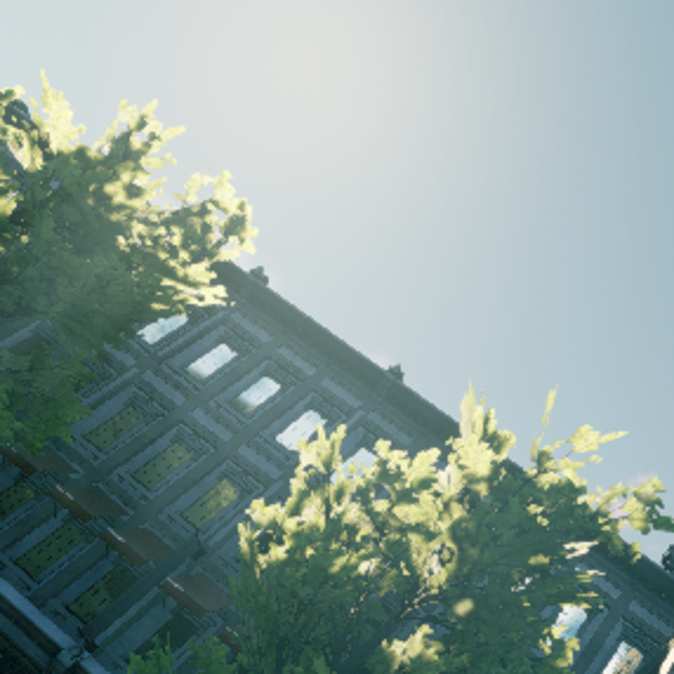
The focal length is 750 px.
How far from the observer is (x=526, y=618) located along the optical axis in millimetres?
9963

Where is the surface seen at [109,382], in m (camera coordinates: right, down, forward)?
(-5.49, 1.38, 20.66)

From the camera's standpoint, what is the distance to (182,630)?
53.9 ft

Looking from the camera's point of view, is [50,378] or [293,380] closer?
[50,378]

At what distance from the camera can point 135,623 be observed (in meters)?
16.5

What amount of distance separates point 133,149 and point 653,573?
14582mm

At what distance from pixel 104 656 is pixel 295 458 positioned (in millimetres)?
6158

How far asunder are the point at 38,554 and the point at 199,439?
4.30 metres

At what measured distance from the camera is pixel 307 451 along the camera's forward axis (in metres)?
11.5

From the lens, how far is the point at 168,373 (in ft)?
68.7

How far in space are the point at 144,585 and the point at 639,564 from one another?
1132cm

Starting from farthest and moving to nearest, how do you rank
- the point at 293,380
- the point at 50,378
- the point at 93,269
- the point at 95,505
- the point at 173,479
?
the point at 293,380 → the point at 173,479 → the point at 95,505 → the point at 50,378 → the point at 93,269

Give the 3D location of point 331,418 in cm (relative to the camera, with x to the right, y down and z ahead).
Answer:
(-5, 226, 2031)

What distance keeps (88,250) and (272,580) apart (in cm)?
865

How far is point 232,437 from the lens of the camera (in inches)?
774

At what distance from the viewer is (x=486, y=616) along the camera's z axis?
998 centimetres

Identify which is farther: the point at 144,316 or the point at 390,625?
the point at 144,316

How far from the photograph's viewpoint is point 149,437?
19579 mm

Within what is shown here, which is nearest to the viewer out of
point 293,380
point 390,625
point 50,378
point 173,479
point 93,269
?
point 390,625

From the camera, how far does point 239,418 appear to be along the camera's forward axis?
66.3 ft

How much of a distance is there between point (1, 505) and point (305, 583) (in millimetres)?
11324

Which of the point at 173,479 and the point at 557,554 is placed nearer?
the point at 557,554

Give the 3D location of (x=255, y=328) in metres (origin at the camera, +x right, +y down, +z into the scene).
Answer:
(-2.07, -0.04, 22.25)
